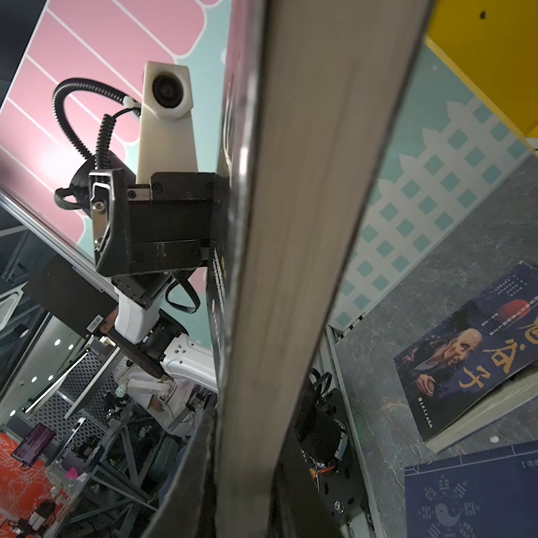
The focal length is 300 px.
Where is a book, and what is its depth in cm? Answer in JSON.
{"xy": [529, 322], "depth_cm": 32.1}
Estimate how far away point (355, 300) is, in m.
0.726
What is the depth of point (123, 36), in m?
0.642
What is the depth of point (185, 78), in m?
0.220
